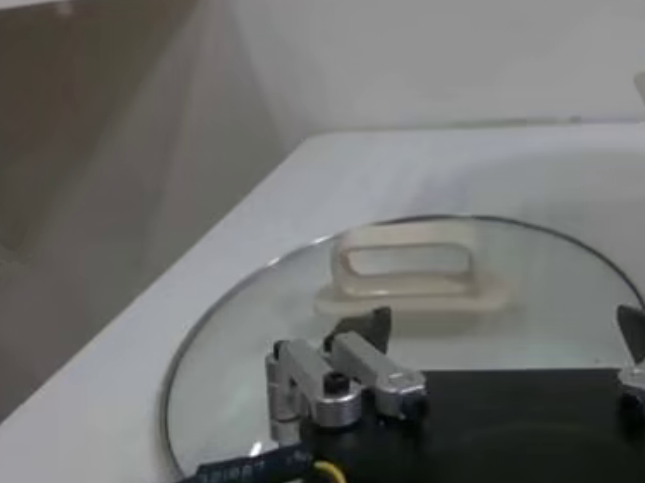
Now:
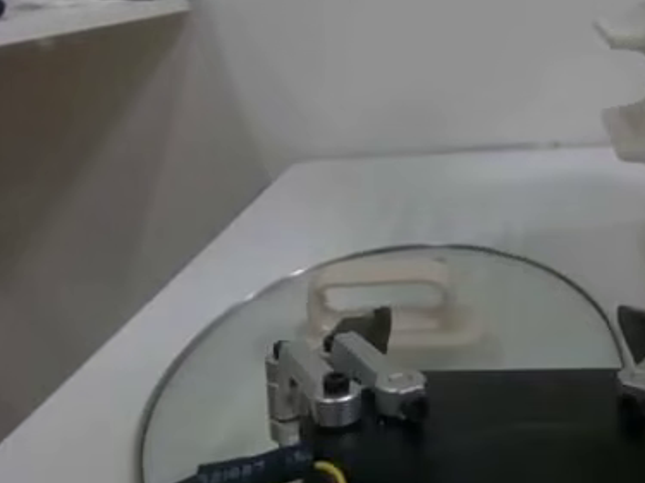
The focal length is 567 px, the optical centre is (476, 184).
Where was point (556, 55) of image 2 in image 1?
[579, 26]
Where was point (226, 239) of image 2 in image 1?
[245, 209]
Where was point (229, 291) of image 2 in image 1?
[250, 258]
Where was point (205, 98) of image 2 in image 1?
[223, 69]
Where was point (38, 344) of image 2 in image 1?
[60, 314]
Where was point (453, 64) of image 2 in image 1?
[473, 35]
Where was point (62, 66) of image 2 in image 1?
[80, 36]
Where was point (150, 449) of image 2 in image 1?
[174, 410]
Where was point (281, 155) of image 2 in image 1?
[298, 127]
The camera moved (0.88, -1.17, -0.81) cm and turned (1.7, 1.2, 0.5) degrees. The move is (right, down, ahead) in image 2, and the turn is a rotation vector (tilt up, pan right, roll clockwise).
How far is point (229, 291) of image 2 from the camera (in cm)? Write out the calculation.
Same point in image 1: (250, 258)
Lens distortion: small
With the camera's turn undone = (250, 258) rotated by (-1.7, -1.2, -0.5) degrees = (236, 278)
Parallax in y = 278 - 291 = -13 px
Pixels from centre = 278 - 184 = 94 px
Depth = (focal length * move down - pixels from centre * move ahead) / parallax = (567 * (-1.17) - 94 * (-0.81)) / (-13) = (-663.39 - (-76.14)) / (-13) = -587.25 / (-13) = 45.2 cm
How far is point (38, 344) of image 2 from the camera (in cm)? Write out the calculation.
Same point in image 1: (60, 314)
Lens distortion: too large to triangulate
Estimated depth ≈ 84.2 cm
